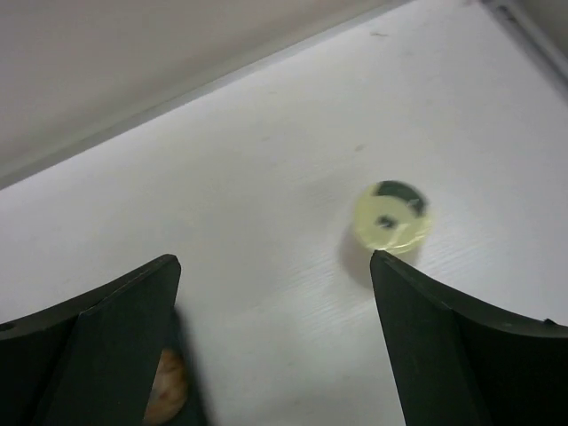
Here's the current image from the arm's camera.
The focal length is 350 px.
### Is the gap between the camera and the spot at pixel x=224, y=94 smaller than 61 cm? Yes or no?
Yes

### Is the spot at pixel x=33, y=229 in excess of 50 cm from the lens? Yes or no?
No

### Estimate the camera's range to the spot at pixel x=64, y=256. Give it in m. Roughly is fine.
From the lens, the spot at pixel x=64, y=256 is about 0.36 m away.

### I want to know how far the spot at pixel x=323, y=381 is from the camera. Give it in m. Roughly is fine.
The z-distance from the camera to the spot at pixel x=323, y=381 is 0.28 m.

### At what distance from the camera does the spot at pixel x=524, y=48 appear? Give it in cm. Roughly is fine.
The camera is separated from the spot at pixel x=524, y=48 by 34 cm.

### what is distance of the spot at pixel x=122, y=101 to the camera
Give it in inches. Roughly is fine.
The estimated depth of the spot at pixel x=122, y=101 from the camera is 16 in.

